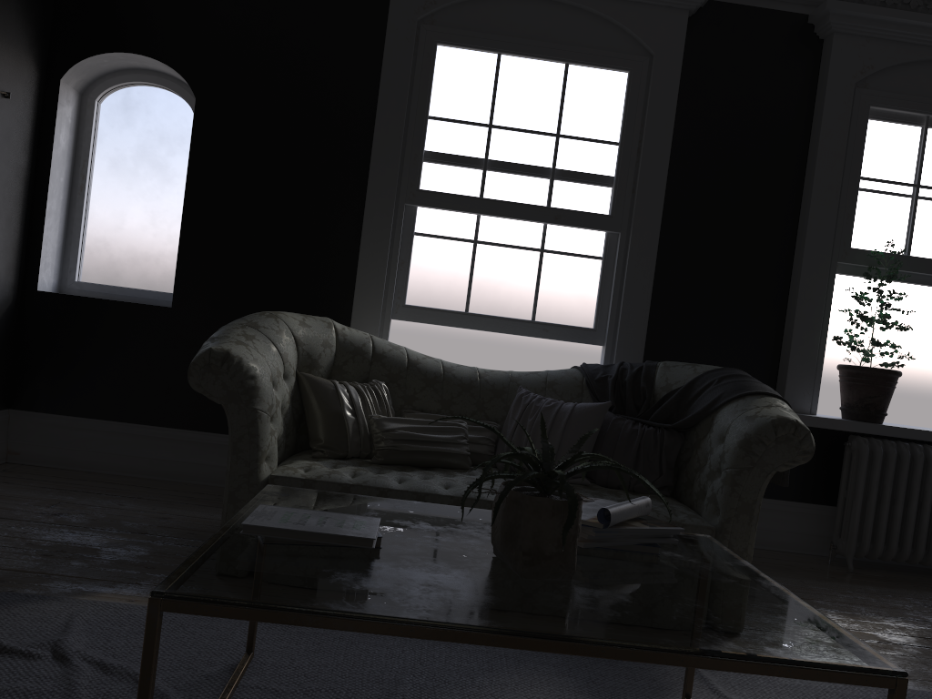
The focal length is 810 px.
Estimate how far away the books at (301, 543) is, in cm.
201.5
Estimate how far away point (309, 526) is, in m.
1.936
